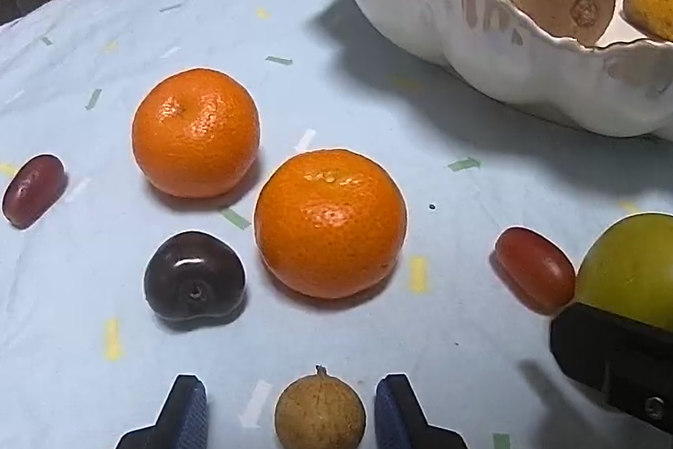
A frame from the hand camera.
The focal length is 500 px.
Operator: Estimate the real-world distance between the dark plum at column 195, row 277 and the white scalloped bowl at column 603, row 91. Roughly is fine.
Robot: 15 cm
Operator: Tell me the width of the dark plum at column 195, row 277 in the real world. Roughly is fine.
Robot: 3 cm
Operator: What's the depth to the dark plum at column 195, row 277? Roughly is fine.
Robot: 14 cm
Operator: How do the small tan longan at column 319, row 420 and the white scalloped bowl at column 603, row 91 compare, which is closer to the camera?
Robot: the small tan longan
